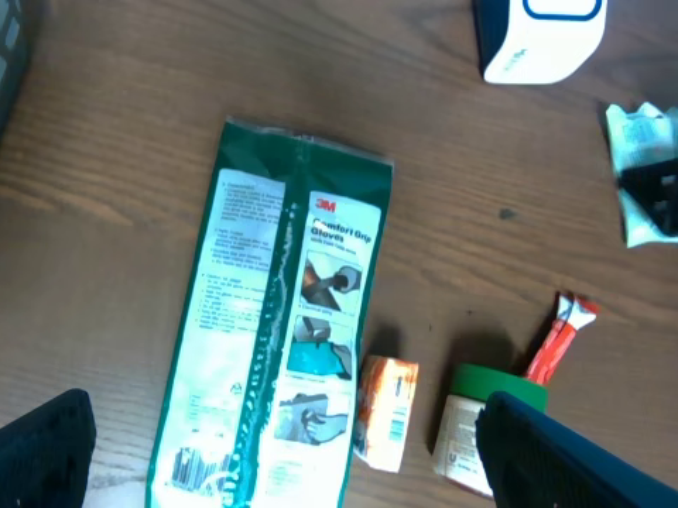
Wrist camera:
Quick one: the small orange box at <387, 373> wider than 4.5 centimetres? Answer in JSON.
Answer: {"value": false}
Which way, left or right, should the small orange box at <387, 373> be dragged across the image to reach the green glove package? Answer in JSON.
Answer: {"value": "left"}
